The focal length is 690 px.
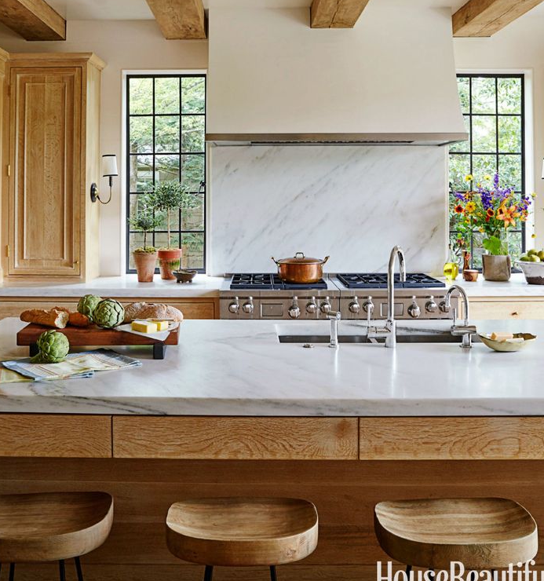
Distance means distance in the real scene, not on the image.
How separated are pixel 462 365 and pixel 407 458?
49 centimetres

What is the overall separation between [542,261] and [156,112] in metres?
2.87

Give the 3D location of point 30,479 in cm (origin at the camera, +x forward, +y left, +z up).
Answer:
(208, 73, -57)

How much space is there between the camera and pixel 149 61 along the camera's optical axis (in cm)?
483

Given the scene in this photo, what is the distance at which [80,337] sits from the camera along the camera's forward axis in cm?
232

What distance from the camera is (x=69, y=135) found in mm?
4470

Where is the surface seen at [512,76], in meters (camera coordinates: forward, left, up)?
(4.98, -1.75, 1.55)

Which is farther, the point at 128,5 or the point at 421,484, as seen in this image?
the point at 128,5

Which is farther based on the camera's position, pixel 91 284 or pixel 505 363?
pixel 91 284

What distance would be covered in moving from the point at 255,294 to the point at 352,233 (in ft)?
3.72

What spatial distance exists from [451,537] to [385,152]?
3.62 meters

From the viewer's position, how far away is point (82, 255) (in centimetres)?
450

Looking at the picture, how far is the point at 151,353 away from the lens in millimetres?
2398

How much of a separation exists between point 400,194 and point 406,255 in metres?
0.44

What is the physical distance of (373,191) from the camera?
4.90 m

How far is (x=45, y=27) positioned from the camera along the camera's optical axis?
4487 millimetres

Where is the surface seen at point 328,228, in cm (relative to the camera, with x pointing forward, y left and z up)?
(492, -40, 45)

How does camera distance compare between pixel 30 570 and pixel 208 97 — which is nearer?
pixel 30 570

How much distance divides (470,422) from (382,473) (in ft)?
1.27

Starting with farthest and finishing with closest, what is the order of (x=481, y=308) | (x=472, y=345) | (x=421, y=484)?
(x=481, y=308) → (x=472, y=345) → (x=421, y=484)

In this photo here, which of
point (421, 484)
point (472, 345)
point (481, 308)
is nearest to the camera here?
point (421, 484)

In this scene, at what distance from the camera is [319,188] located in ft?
16.0

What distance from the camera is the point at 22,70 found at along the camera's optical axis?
4.44 meters
